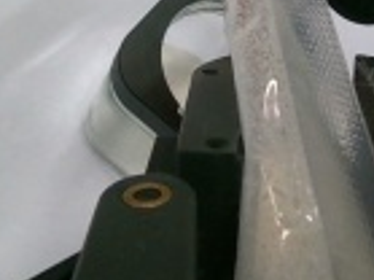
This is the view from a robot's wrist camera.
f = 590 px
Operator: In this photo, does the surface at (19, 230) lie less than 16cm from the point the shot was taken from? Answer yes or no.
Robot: No
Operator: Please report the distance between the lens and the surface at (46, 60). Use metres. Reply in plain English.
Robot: Looking through the camera, the surface at (46, 60) is about 0.286m away.
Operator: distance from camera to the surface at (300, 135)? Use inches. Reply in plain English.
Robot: From where the picture was taken, the surface at (300, 135) is about 3.3in away.
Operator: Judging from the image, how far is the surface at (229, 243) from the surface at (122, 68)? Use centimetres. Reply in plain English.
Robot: As the crow flies, the surface at (229, 243) to the surface at (122, 68) is 13.4cm.
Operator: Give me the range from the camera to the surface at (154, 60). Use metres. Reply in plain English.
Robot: In this image, the depth of the surface at (154, 60) is roughly 0.213m.
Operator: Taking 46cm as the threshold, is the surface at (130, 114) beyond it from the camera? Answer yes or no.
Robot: No
